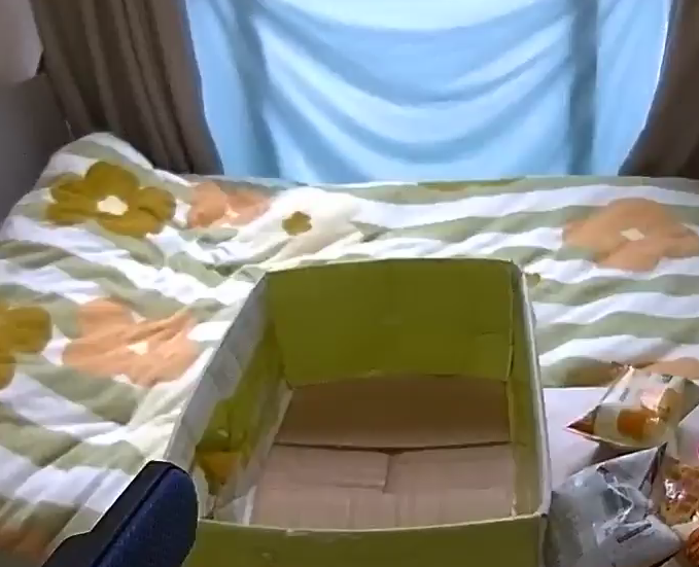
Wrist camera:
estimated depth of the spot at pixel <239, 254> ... 1.26 m.
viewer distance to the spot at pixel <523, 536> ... 0.33 m.
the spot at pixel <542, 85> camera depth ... 1.61 m.
